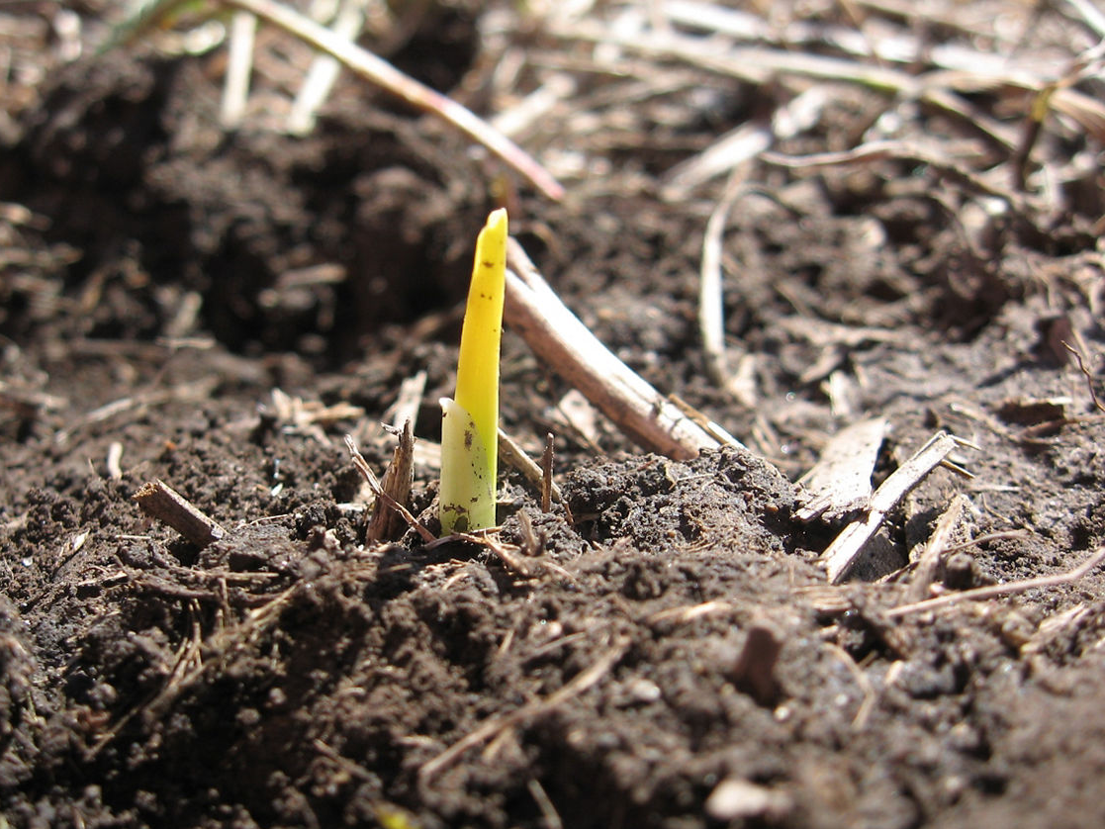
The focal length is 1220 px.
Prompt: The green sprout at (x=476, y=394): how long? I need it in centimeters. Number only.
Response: 4.1

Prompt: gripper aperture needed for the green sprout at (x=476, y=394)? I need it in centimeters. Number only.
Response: 0.7

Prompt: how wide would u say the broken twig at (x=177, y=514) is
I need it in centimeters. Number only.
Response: 0.4

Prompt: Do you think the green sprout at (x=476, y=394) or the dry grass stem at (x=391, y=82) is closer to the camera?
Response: green sprout

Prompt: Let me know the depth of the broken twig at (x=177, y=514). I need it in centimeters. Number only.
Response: 16.3

